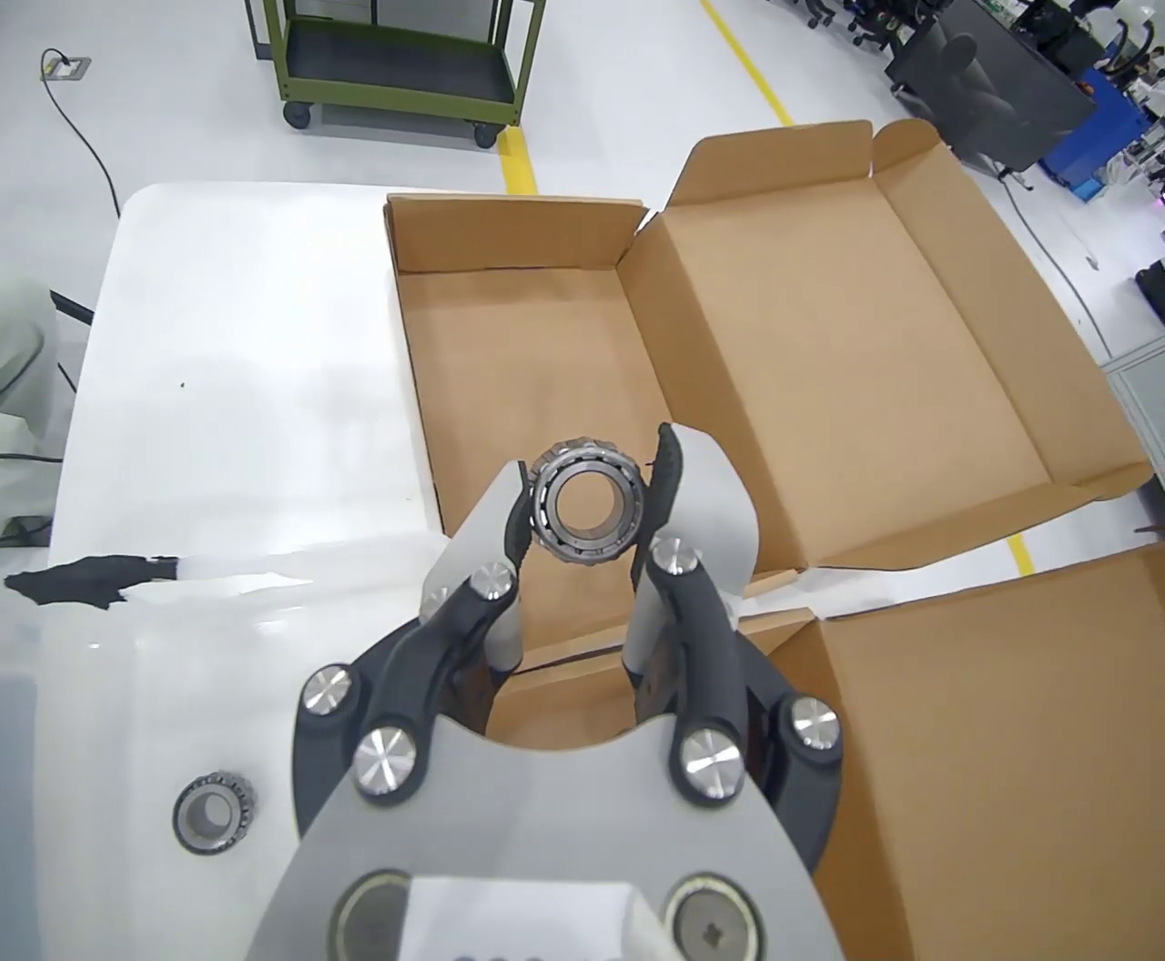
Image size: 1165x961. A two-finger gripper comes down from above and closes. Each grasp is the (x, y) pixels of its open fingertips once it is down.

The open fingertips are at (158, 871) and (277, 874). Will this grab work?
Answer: No

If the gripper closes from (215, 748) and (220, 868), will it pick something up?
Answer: Yes

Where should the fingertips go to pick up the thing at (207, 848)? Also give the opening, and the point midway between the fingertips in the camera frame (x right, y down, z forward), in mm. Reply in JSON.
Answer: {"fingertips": [[193, 758], [250, 859]], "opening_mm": 60, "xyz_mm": [-181, 180, 212]}

